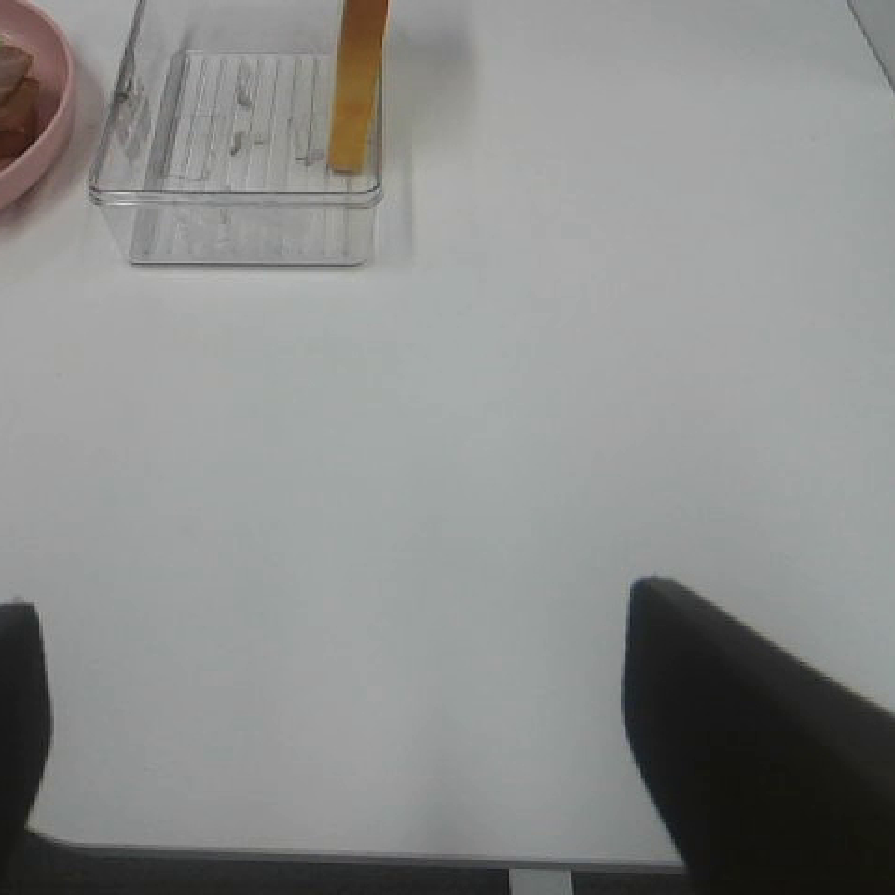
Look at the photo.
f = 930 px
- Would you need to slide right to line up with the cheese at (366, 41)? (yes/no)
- yes
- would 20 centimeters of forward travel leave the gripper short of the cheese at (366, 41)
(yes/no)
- yes
